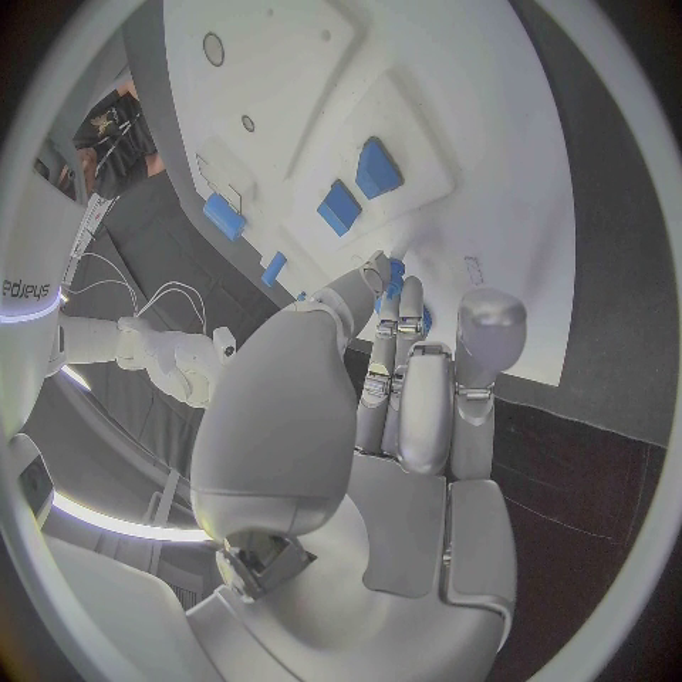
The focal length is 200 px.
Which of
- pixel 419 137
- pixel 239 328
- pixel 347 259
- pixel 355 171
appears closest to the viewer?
pixel 419 137

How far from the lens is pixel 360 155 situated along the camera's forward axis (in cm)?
7.7

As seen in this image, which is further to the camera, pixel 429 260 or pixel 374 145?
pixel 429 260

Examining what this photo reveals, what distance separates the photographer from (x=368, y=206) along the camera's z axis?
0.355ft

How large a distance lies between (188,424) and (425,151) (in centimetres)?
155.3

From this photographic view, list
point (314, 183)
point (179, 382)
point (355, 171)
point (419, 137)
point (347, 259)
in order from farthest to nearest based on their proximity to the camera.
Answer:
point (179, 382) > point (347, 259) > point (314, 183) > point (355, 171) > point (419, 137)

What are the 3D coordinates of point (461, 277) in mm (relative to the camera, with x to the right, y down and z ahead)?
(77, -34, 113)

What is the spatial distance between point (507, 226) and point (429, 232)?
0.150ft

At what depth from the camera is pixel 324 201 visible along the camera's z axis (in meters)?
0.104

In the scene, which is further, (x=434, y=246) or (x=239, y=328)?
(x=239, y=328)

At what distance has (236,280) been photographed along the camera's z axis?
1251mm

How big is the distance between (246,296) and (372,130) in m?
1.362

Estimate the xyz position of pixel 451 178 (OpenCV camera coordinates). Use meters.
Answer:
(0.049, -0.061, 0.069)

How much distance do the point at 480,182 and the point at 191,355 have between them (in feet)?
1.230

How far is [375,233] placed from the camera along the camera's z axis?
13.2cm

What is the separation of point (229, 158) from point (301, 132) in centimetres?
10.3

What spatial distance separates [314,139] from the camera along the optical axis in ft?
0.314

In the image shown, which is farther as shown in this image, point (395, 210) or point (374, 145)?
point (395, 210)

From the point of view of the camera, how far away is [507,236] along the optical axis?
73 mm

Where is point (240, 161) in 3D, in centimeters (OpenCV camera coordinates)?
(-9.9, -13.7, 13.8)

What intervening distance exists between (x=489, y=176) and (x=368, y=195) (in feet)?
0.190

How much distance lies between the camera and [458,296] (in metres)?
0.125

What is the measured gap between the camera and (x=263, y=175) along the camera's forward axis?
0.140 meters
